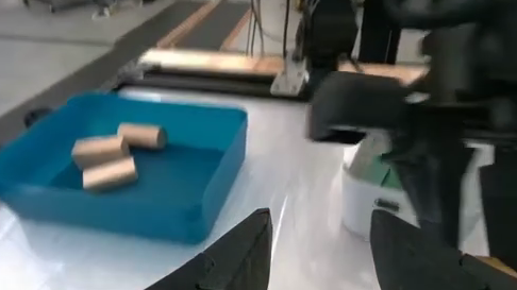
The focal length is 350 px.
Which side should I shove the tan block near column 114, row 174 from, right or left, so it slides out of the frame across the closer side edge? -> right
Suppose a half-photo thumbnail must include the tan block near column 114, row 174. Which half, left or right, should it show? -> left
